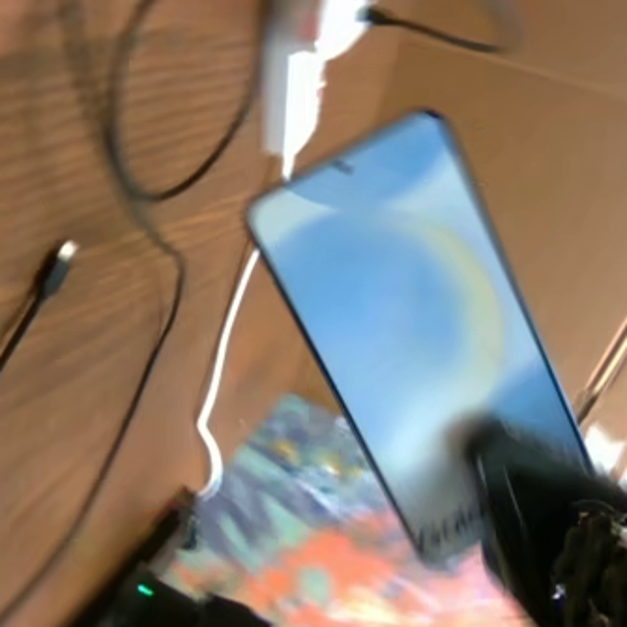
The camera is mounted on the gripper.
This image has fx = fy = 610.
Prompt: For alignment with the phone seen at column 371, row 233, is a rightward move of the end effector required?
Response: yes

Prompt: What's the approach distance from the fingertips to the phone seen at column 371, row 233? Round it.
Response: 13 cm

